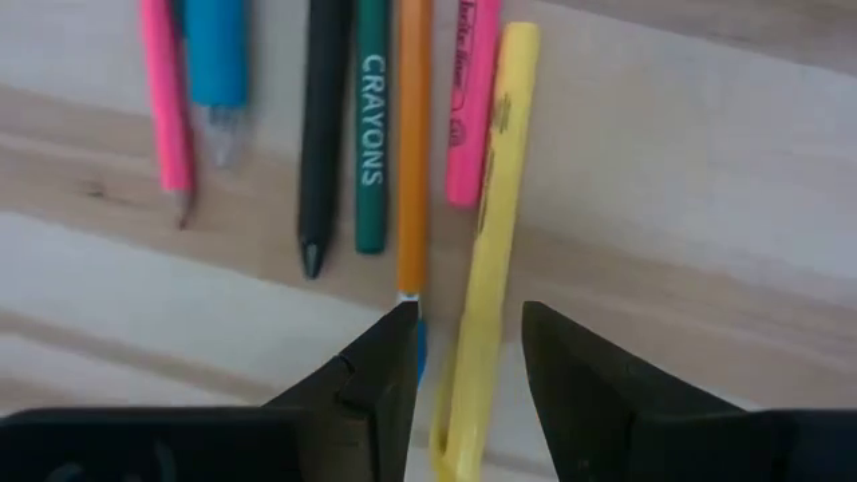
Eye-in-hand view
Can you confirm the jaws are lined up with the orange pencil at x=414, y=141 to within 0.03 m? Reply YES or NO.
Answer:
NO
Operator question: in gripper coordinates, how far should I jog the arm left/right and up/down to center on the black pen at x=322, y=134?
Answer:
0.038 m left, 0.043 m up
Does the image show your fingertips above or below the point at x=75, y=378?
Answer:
above
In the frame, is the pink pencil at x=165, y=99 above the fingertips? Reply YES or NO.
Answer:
YES
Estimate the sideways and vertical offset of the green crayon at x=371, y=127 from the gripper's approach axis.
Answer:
0.025 m left, 0.045 m up
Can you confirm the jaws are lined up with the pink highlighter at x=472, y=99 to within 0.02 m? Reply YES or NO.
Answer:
NO
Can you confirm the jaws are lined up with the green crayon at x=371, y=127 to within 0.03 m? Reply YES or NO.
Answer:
NO
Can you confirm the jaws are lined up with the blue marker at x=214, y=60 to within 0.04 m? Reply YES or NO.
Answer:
NO
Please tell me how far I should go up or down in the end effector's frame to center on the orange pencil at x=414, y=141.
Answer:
0.041 m up
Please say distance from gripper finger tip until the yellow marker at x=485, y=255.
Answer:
0.018 m
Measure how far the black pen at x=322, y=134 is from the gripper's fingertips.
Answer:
0.060 m
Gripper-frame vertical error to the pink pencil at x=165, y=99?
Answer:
0.051 m up
